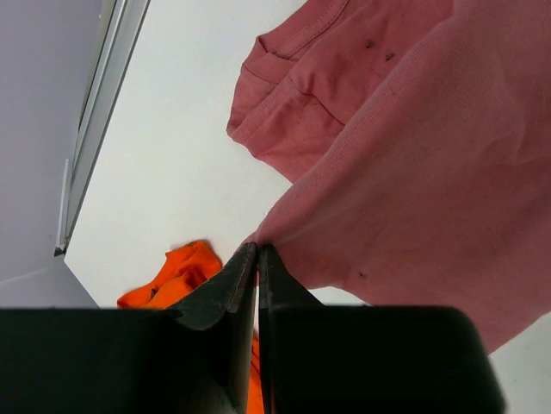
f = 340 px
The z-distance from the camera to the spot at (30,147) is 38.9 cm.
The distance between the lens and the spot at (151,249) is 40.8 cm.
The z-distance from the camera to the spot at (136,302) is 43.7 cm.
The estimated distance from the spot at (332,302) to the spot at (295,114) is 16.2 cm.
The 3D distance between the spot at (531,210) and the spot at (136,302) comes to 42.6 cm.
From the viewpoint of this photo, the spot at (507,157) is 17.7 cm away.
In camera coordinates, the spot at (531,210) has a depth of 18.3 cm.
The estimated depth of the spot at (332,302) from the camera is 29.5 cm.
